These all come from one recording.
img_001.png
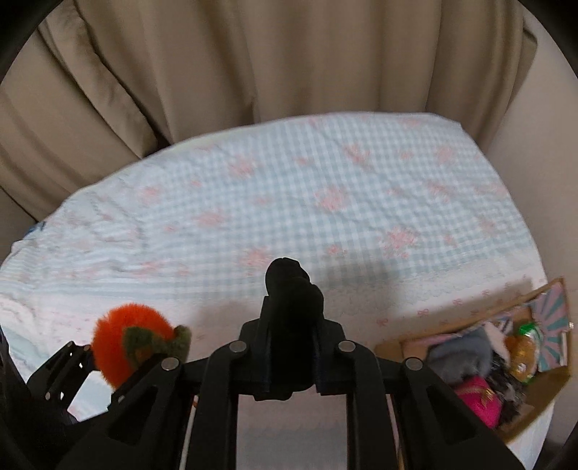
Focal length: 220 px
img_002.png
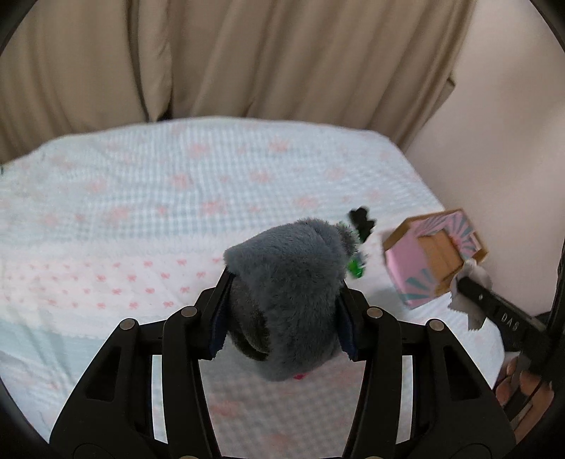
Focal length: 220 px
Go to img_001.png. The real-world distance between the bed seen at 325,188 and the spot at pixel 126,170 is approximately 0.515m.
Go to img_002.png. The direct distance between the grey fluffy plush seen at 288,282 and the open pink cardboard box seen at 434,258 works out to 0.529m.
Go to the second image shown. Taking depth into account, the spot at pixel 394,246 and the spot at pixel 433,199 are 0.366m apart.
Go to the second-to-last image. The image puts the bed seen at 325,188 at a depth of 0.328m.
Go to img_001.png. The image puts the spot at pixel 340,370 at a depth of 0.067m.
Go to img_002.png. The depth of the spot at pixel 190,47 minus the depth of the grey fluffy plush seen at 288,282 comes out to 0.310m.
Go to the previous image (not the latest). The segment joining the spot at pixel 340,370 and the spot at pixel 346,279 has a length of 0.212m.
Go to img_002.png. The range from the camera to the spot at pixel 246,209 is 0.414m.
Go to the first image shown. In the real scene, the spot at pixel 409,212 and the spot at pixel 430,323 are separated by 0.166m, point to point.
